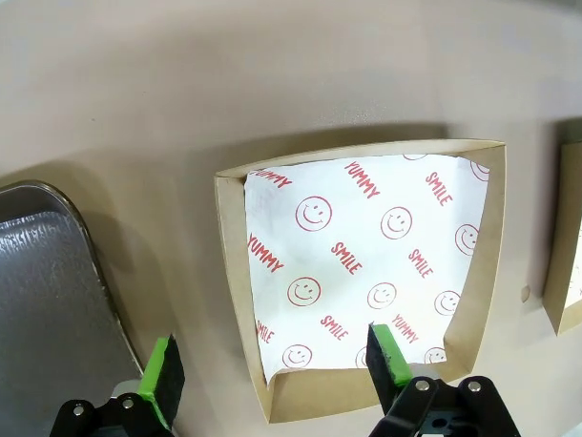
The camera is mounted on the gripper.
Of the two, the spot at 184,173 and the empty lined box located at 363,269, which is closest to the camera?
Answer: The spot at 184,173, I think.
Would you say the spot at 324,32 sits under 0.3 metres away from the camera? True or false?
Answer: true
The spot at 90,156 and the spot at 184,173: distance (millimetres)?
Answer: 50 millimetres or so.
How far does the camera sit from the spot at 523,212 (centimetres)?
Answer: Maybe 19.1 centimetres.
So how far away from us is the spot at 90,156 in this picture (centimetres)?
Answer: I'd say 14.9 centimetres.
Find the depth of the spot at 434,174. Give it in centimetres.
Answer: Roughly 16.8 centimetres.
